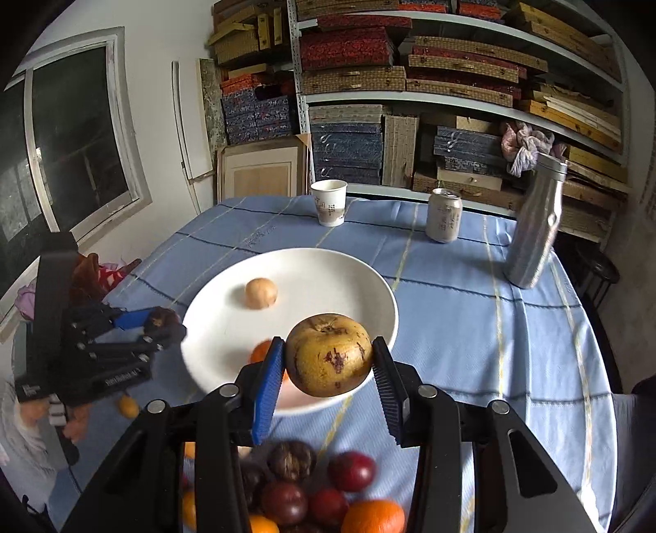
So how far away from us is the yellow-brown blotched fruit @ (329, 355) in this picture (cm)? Roughly 10.0 cm from the viewpoint.
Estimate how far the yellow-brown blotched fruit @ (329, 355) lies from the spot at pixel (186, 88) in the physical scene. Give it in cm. Just about 169.7 cm.
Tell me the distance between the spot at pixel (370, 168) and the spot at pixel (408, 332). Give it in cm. Approximately 117.1 cm.
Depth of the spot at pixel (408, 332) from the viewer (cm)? The depth is 28.5 cm.
